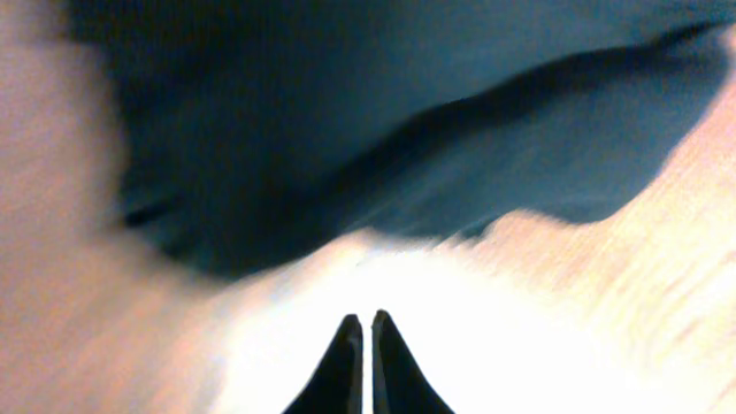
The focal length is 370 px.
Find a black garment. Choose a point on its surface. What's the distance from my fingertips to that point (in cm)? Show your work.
Where the fingertips would meet: pixel (363, 342), depth ≈ 9.5 cm
Black garment: pixel (405, 116), depth ≈ 16.0 cm
Ahead = object depth - fingertip depth = 16.0 - 9.5 = 6.5 cm
Right of the fingertips ≈ 1.8 cm
Down from the fingertips ≈ -7.3 cm
Total distance = √(ahead² + right² + down²) = √(6.5² + 1.8² + (-7.3)²) = 9.9 cm
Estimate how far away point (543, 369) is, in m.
0.193
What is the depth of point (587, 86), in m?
0.172
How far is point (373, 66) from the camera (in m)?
0.153
